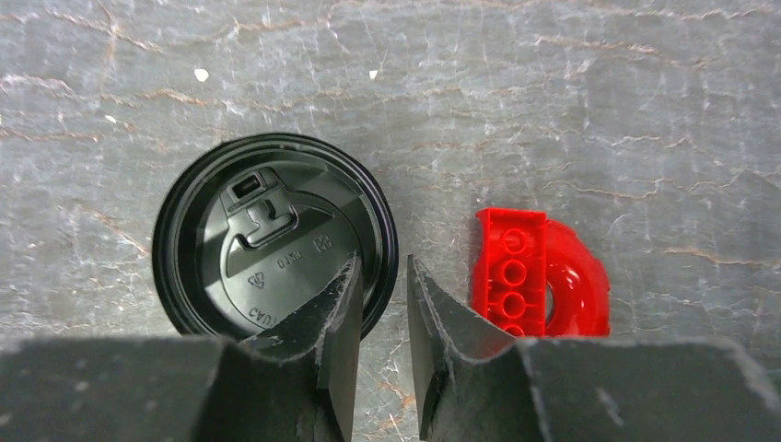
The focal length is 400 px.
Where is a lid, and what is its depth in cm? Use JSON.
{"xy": [274, 206], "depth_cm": 15.7}
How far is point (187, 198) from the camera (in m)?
0.149
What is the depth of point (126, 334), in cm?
20.7
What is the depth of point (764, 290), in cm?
22.9
